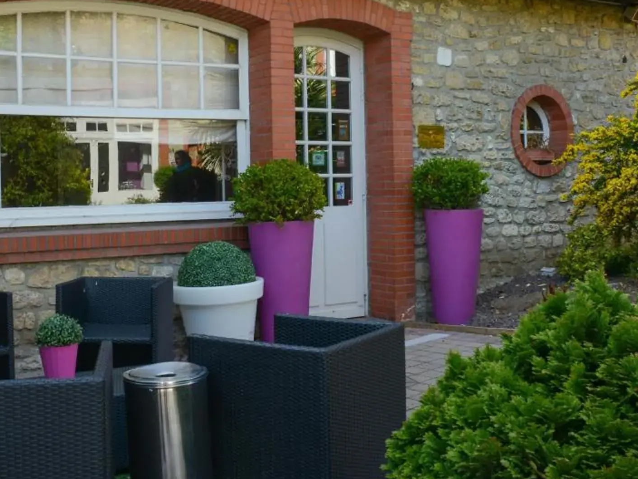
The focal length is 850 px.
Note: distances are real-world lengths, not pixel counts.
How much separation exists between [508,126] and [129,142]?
3.91 meters

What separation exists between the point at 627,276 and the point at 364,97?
3065 mm

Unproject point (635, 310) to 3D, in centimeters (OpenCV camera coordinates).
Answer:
(80, 18, 227)

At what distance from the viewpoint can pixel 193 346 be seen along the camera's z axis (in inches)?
125

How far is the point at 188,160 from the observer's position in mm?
6772

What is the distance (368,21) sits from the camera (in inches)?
288

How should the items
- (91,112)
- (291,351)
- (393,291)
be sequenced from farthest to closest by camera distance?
(393,291), (91,112), (291,351)

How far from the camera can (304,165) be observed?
689 cm

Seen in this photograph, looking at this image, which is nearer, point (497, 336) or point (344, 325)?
point (344, 325)

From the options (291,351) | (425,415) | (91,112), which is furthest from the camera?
(91,112)

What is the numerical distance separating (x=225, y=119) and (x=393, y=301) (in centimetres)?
221

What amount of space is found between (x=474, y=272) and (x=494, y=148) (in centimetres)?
143

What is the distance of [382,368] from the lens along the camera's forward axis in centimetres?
328

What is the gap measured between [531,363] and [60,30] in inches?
195

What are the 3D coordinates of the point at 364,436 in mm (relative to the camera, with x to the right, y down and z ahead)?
(156, 707, 3123)

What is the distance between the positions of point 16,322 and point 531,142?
18.6 feet

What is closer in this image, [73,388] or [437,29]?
[73,388]

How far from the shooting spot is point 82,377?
2548mm

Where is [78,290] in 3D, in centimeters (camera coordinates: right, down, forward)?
(-148, 31, 510)

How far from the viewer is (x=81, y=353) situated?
4.74m

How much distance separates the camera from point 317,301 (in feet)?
24.7

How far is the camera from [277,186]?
634cm

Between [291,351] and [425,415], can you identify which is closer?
[425,415]
